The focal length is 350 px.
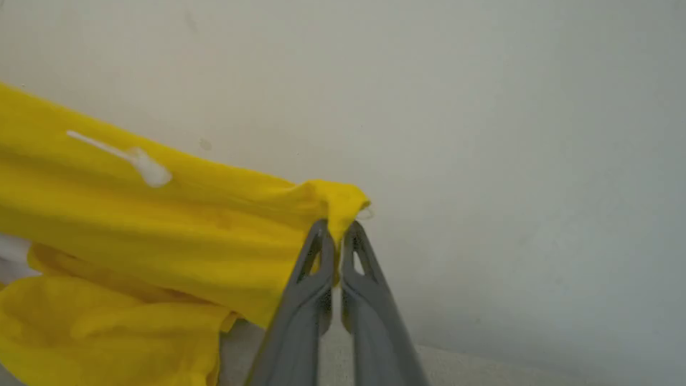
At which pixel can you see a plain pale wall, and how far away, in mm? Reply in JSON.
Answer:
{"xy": [529, 107], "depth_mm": 229}

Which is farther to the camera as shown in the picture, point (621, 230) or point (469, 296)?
point (469, 296)

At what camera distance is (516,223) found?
0.918 ft

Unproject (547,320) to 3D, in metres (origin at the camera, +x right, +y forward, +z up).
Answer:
(0.193, 0.334, -0.120)

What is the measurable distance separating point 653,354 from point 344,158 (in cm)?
36.8

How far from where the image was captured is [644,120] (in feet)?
0.736

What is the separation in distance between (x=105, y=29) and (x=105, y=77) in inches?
1.38

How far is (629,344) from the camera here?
1.114ft

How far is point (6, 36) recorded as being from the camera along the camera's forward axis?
0.798 feet

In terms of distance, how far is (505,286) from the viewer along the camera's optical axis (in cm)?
31.7

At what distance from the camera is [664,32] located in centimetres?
19.6

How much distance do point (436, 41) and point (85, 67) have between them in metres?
0.249

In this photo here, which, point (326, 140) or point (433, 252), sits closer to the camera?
point (326, 140)

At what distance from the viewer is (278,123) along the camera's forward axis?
0.843 ft

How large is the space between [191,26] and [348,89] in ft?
0.364

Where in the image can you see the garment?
(98, 229)

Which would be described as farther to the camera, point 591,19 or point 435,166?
point 435,166

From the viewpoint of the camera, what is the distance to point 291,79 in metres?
0.238

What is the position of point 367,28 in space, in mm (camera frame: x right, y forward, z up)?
(15, 215, 102)
